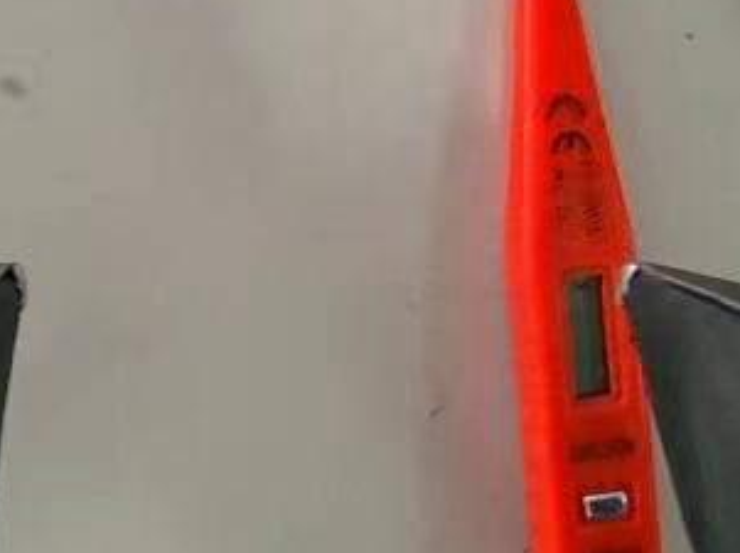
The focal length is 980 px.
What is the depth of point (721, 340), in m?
0.085
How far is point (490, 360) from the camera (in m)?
0.130
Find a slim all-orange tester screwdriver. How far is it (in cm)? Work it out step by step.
Location: (569, 222)
Opposite edges: (505, 226), (627, 215)
Apparent size = √((627 − 505)² + (226 − 215)²) = 122 px
Real size ≈ 1.6 cm
Depth = focal length × real size / apparent size = 980 × 1.6 / 122 = 12.9 cm
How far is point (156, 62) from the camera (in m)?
0.123
